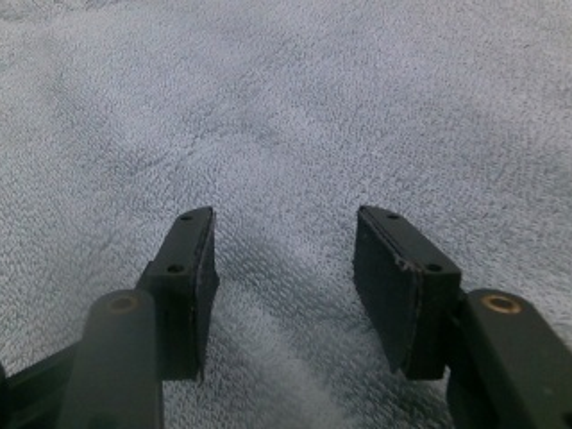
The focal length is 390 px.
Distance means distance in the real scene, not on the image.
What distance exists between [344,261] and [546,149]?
0.313 feet

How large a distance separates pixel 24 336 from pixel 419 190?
0.13 m

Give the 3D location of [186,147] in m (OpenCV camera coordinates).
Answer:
(-0.037, -0.025, 0.143)

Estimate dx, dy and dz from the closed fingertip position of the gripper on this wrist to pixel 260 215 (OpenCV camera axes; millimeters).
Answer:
(-6, -6, 2)

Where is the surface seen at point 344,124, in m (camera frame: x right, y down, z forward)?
(0.023, -0.037, 0.162)

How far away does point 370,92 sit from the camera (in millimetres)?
168

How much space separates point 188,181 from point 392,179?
2.90 inches

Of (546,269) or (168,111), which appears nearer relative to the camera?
(546,269)

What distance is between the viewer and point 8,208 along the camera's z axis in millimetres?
138

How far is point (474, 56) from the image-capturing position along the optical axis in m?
0.17

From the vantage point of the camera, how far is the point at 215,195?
124 millimetres

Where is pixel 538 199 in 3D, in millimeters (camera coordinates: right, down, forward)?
(84, -5, 137)

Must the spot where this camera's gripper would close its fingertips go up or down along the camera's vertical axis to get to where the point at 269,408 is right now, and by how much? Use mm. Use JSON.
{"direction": "down", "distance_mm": 46}

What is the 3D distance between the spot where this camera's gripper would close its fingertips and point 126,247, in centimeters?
4.9

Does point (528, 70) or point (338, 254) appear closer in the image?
point (338, 254)

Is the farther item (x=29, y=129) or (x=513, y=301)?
(x=29, y=129)

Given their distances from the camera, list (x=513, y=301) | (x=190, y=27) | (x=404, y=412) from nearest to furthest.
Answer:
(x=513, y=301) < (x=404, y=412) < (x=190, y=27)

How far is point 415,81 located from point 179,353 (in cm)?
14.8

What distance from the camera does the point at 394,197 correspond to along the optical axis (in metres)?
0.14

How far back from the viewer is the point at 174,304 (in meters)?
0.07

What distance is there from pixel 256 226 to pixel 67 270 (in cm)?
6.1

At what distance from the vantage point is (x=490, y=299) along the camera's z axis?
6.9 cm

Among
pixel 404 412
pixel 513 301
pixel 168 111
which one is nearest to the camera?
pixel 513 301

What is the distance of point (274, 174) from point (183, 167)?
34mm

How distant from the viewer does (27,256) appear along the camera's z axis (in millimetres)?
121

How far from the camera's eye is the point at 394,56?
0.18 m

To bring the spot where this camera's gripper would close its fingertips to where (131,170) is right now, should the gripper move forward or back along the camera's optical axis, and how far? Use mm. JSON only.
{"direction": "forward", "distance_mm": 26}
